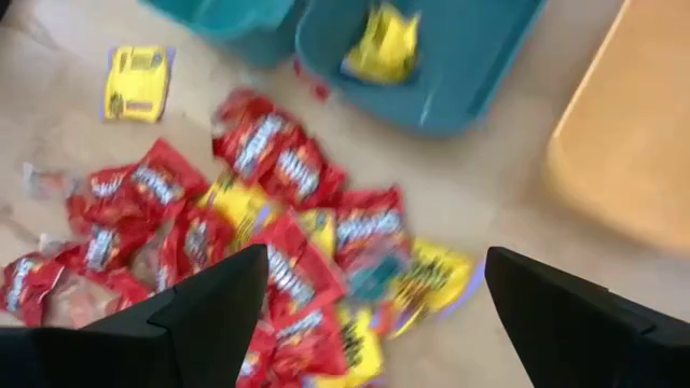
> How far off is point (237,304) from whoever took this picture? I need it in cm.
8 centimeters.
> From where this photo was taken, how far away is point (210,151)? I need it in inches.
13 inches.
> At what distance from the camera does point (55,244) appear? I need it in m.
0.36 meters.
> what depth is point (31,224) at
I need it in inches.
15 inches.
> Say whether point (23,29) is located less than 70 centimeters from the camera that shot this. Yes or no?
Yes.
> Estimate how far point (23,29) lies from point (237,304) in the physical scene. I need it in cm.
54 centimeters.
